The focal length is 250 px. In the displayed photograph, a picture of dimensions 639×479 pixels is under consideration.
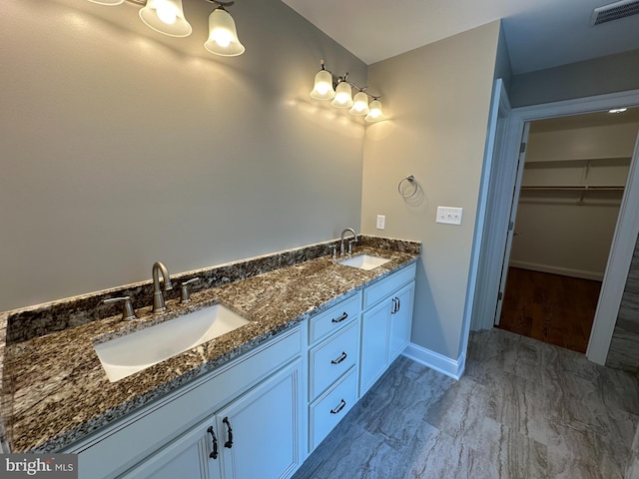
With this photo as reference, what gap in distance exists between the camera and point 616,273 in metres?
1.97

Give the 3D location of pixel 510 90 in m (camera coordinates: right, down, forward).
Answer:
(1.74, -1.36, 2.29)

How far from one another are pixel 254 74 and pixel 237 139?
38 centimetres

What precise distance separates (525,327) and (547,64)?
8.06 feet

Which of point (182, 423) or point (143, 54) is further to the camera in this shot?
point (143, 54)

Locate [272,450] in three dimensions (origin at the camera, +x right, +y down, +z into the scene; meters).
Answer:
(-0.19, 0.86, 1.03)

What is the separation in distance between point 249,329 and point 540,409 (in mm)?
2025

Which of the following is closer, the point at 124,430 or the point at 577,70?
the point at 124,430

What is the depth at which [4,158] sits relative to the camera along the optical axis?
31.0 inches

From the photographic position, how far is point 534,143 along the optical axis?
13.2 ft

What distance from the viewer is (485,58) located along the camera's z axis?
160 cm

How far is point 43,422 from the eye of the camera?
0.54m

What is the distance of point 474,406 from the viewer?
169cm

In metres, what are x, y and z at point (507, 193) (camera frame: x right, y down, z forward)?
(1.73, -0.43, 2.32)

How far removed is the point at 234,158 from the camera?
53.4 inches

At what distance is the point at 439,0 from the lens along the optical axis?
1.39m

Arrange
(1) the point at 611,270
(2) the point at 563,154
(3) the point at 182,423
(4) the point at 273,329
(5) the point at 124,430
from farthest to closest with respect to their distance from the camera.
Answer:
(2) the point at 563,154 > (1) the point at 611,270 > (4) the point at 273,329 > (3) the point at 182,423 > (5) the point at 124,430

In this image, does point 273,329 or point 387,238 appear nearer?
point 273,329

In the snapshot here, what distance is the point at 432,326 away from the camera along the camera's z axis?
6.69 ft

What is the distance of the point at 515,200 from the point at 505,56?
121cm

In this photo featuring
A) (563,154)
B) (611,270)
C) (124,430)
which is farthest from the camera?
(563,154)

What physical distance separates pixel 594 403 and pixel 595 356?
63 cm

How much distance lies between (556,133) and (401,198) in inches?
142
